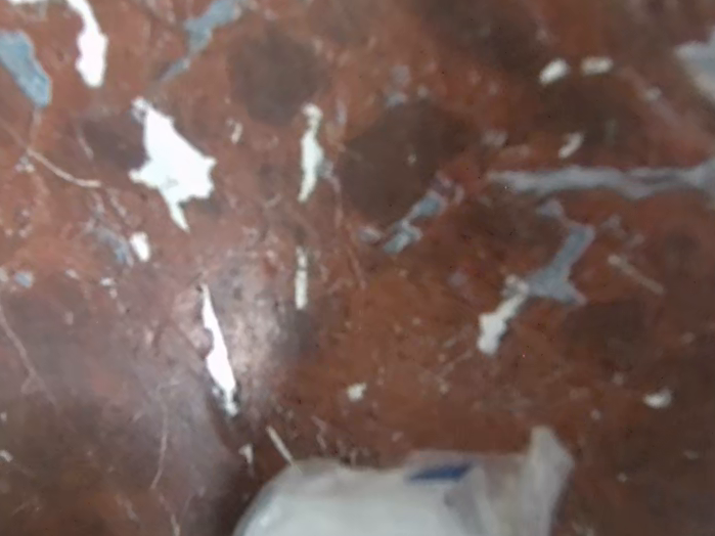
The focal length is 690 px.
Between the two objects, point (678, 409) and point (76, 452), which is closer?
point (678, 409)

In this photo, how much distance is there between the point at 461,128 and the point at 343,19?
0.016m

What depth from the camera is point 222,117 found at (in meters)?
0.076

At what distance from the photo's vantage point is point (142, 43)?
0.075 m

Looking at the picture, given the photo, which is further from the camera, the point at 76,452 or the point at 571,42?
the point at 76,452

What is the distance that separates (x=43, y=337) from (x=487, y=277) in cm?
6.0

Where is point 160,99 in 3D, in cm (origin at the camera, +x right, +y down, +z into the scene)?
(-2.2, -1.8, 7.7)

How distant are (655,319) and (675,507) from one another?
0.079ft

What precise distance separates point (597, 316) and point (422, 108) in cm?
2.9

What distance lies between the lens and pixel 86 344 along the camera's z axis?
93 mm

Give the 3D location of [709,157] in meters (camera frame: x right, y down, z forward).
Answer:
(0.034, -0.010, 0.068)

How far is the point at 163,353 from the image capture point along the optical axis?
91mm

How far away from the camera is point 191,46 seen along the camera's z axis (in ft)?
0.242

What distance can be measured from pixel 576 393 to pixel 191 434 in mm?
51

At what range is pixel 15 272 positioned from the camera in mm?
90

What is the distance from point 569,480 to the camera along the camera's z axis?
0.086m

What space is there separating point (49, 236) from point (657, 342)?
7.4cm

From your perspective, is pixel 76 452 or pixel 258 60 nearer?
pixel 258 60

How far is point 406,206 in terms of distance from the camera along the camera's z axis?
76mm

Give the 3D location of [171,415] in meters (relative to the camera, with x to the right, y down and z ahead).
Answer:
(-0.026, 0.019, 0.094)

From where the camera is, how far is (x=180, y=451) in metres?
0.097
